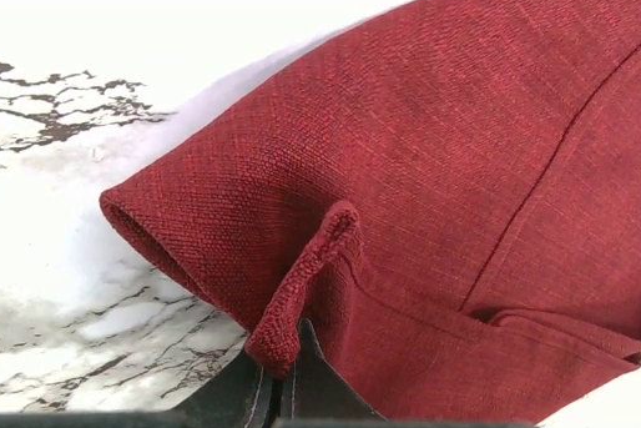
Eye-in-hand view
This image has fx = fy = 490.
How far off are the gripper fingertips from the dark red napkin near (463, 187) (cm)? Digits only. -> 8.7
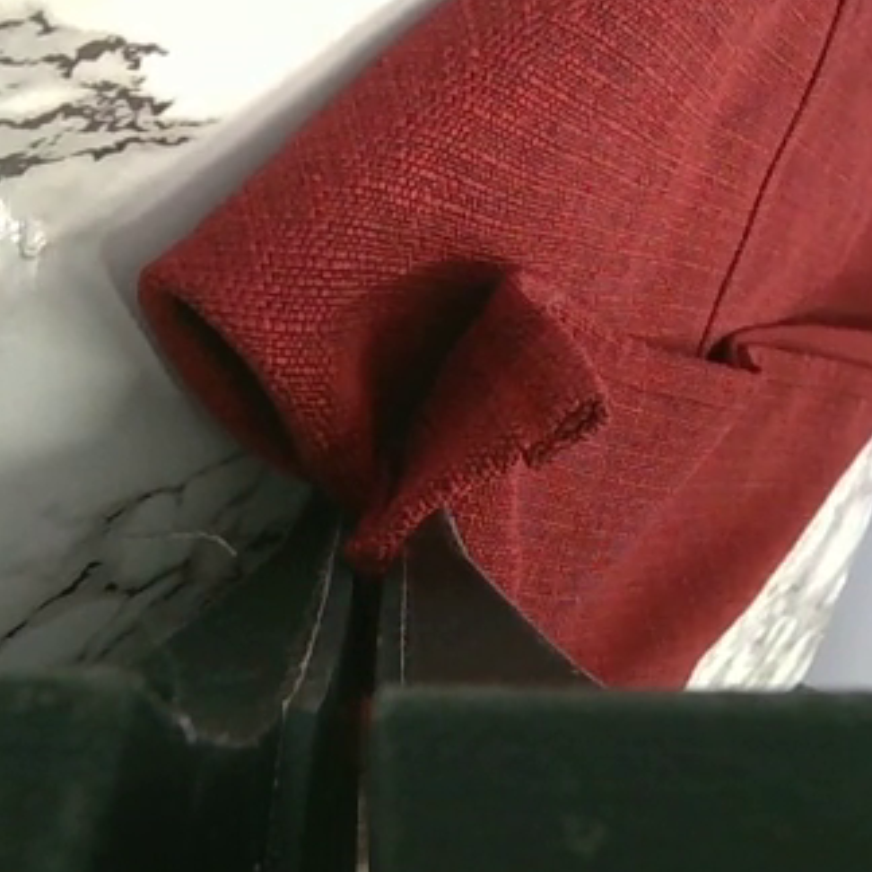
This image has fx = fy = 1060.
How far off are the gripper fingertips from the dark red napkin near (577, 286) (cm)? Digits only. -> 5.1
